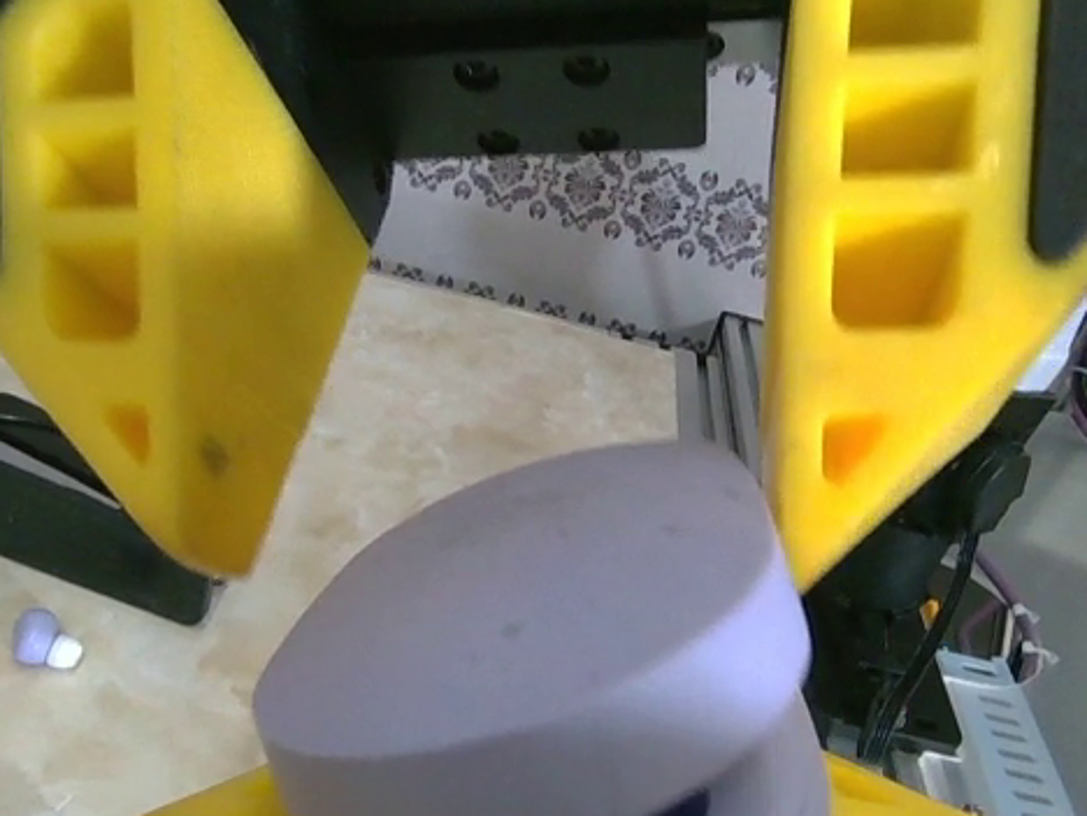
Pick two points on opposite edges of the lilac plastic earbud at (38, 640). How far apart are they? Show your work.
Actual size ~ 2.6 cm
Endpoints: (18, 620), (69, 671)
Size in the image = sqrt((69 - 18)**2 + (671 - 620)**2) = 72 px
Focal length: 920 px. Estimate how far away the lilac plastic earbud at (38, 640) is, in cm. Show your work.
Depth = focal length * actual size / size in the image = 920 * 2.6 / 72 = 33.2 cm
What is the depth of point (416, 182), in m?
0.694
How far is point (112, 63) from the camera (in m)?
0.095
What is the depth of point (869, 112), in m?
0.079
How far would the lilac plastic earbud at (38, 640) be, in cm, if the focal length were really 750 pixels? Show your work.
Depth = focal length * actual size / size in the image = 750 * 2.6 / 72 = 27.1 cm
